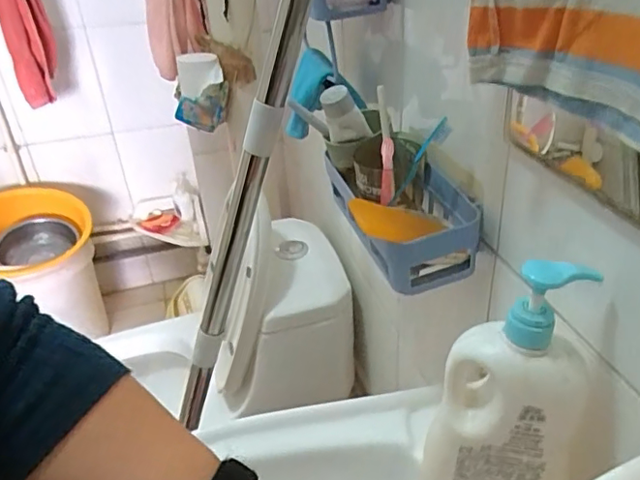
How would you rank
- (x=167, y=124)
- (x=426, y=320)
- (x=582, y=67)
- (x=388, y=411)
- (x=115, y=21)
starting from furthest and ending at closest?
(x=167, y=124)
(x=115, y=21)
(x=426, y=320)
(x=388, y=411)
(x=582, y=67)

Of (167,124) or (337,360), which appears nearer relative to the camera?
(337,360)

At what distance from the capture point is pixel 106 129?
183.8 cm

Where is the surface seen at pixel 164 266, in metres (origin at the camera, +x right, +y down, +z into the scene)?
(-0.583, 0.097, 2.121)

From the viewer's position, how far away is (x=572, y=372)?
1.308 feet

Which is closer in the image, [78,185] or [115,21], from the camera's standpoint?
[115,21]

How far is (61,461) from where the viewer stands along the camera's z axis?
29.5 centimetres

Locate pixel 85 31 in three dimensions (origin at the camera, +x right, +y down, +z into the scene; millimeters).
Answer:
(-692, -624, 1654)

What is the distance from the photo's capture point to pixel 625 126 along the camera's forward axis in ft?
1.071

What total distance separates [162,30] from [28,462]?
115.8 centimetres

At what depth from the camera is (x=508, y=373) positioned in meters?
0.398

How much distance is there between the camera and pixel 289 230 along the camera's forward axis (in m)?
1.223

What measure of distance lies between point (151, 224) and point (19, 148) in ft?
1.491

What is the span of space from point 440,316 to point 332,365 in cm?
29.9

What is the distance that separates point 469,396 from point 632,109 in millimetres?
273

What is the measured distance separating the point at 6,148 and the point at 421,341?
1515mm

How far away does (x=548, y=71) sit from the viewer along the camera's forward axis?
1.182 feet

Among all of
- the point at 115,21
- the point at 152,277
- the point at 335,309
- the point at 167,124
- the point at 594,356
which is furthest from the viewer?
the point at 152,277

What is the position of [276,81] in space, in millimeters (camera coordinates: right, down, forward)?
(-40, -148, 504)

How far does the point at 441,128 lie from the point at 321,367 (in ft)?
2.161

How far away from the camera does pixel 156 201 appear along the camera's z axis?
1.972 m

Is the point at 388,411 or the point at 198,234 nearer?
the point at 388,411

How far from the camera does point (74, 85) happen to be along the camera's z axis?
1746 mm
